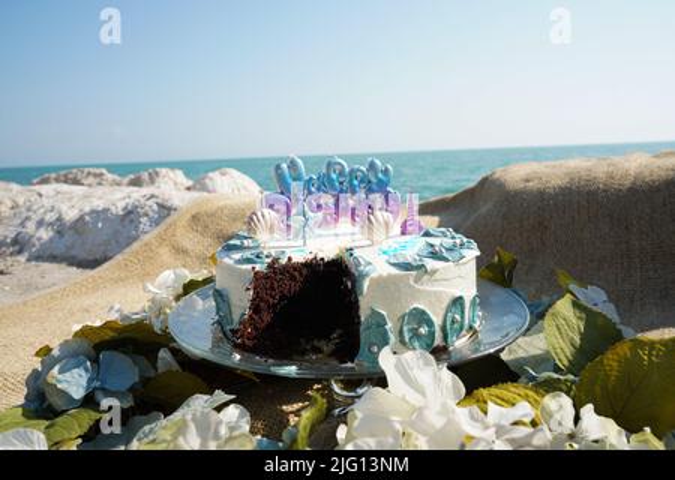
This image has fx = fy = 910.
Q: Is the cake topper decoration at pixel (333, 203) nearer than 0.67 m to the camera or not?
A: no
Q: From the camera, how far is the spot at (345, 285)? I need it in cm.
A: 80.0 cm
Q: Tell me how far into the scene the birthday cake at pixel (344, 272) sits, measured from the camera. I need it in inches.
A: 31.9 in
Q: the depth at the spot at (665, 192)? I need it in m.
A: 1.052 m
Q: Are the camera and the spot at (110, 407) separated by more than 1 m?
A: no
